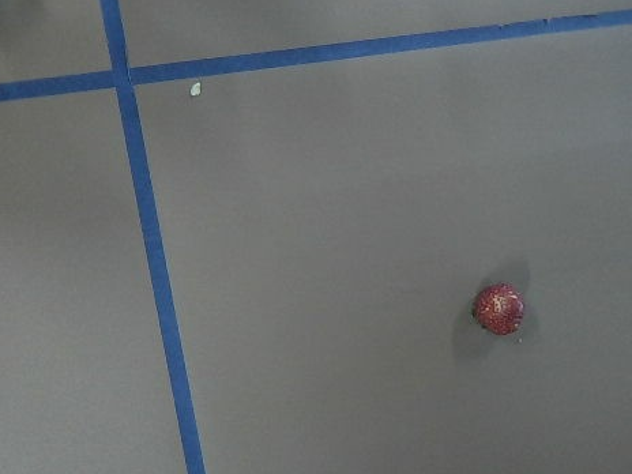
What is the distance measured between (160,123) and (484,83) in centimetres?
20.0

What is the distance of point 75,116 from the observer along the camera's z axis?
0.36 metres

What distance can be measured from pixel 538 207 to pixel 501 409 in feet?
0.43

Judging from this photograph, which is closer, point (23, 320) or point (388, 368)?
point (23, 320)

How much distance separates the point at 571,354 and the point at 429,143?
16.8 cm

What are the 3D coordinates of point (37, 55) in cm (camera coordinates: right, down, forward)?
(-15.3, -10.0, 35.8)

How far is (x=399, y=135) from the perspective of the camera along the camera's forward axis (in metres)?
0.39

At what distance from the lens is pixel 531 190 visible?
0.40 m

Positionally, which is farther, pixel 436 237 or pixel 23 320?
pixel 436 237

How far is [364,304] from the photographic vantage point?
15.25 inches

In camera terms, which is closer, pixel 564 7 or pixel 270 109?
pixel 270 109

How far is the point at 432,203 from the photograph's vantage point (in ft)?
1.29

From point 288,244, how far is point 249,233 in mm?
23

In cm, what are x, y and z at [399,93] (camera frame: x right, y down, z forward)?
(5.2, -8.8, 38.8)

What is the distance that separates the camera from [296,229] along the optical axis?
14.98 inches

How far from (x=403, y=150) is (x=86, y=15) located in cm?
19.7

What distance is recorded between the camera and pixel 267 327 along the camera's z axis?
1.243 feet

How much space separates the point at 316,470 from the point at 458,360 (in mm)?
111

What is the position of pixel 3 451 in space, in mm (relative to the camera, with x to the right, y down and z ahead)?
(-173, 119, 359)

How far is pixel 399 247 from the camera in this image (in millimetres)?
390

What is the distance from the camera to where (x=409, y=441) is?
1.290 feet
